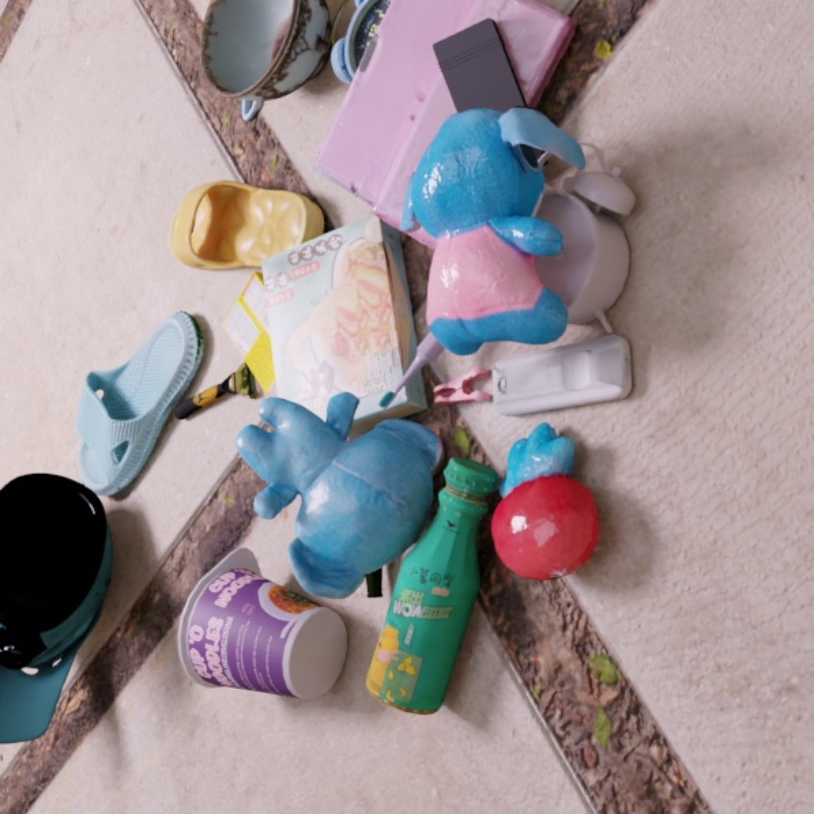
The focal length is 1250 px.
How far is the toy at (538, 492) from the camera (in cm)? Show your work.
Edges: (544, 423), (544, 580)
Actual span ≈ 12.4 cm
Span in the image = 580 - 423 = 157 px
Distance = focal length * actual span / span in the image = 1250 * 12.4 / 157 = 98.7 cm
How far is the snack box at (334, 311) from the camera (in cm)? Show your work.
Edges: (325, 232), (356, 432)
Actual span ≈ 19.2 cm
Span in the image = sqrt((356 - 325)^2 + (432 - 232)^2) = 202 px
Distance = focal length * actual span / span in the image = 1250 * 19.2 / 202 = 118.8 cm
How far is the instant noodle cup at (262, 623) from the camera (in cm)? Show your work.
Edges: (176, 632), (347, 632)
Actual span ≈ 16.1 cm
Span in the image = 347 - 176 = 171 px
Distance = focal length * actual span / span in the image = 1250 * 16.1 / 171 = 117.7 cm
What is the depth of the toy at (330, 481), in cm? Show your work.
Edges: (237, 452), (443, 452)
Actual span ≈ 18.0 cm
Span in the image = 443 - 237 = 206 px
Distance = focal length * actual span / span in the image = 1250 * 18.0 / 206 = 109.2 cm
